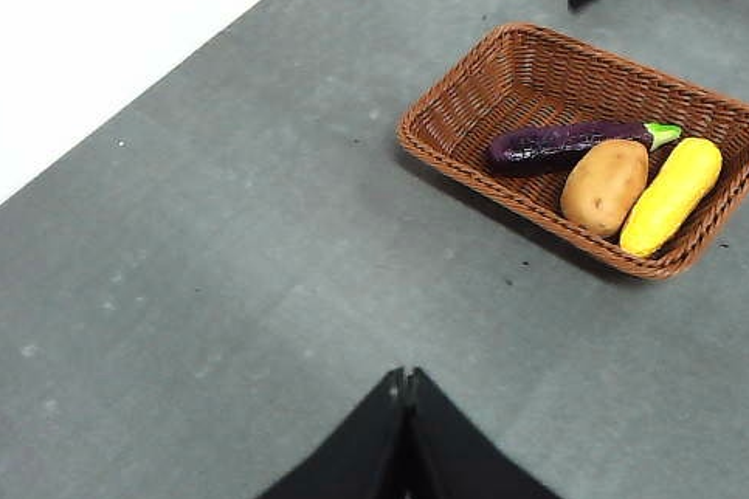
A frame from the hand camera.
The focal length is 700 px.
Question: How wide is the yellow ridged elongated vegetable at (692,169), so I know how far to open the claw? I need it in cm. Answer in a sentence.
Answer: The true width of the yellow ridged elongated vegetable at (692,169) is 3.6 cm.

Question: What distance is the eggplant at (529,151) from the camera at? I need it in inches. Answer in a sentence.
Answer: The range from the camera to the eggplant at (529,151) is 25.1 in.

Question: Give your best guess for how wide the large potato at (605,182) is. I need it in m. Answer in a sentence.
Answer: From the image, the width of the large potato at (605,182) is estimated at 0.055 m.

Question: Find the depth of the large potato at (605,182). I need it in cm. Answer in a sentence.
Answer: The large potato at (605,182) has a depth from the camera of 57.2 cm.

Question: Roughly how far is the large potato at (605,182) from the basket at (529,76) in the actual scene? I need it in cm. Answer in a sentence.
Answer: In the real scene, the large potato at (605,182) and the basket at (529,76) are separated by 20.3 cm, point to point.

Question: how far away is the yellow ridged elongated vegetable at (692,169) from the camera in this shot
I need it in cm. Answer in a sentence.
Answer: The yellow ridged elongated vegetable at (692,169) appears at a camera distance of 56.9 cm.

